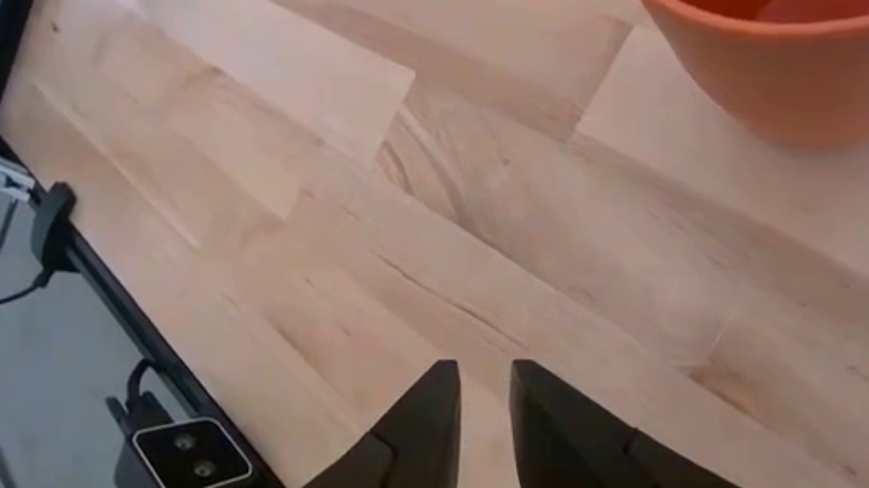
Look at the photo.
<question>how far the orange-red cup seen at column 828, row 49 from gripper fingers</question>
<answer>My estimate: 7.6cm.</answer>
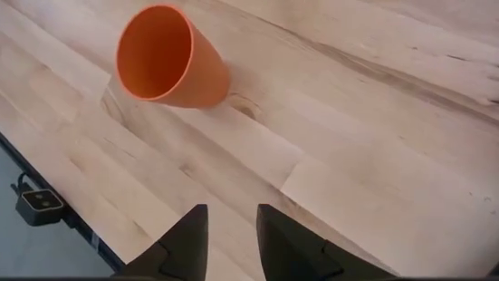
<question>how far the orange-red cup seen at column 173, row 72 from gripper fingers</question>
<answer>My estimate: 24.2cm.</answer>
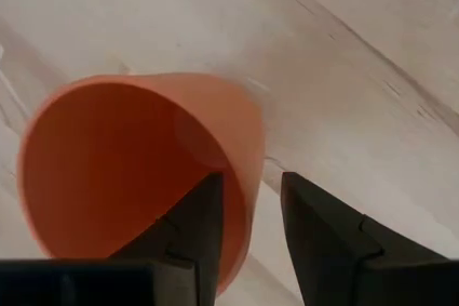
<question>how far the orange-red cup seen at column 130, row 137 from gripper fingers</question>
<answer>My estimate: 7.7cm.</answer>
